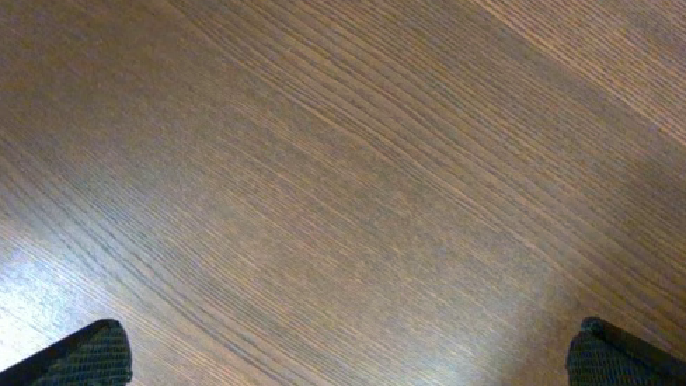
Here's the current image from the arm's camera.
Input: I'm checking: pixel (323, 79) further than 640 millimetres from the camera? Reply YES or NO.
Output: NO.
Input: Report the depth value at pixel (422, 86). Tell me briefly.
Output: Roughly 275 millimetres.
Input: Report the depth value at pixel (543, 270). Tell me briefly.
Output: Roughly 282 millimetres from the viewpoint.
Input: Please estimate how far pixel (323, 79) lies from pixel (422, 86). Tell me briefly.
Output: Close to 61 millimetres.
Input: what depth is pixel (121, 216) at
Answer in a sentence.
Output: The camera is 306 millimetres from pixel (121, 216).
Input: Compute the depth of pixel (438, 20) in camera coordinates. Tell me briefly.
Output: Around 269 millimetres.
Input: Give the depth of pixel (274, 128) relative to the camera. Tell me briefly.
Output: 288 millimetres, roughly.
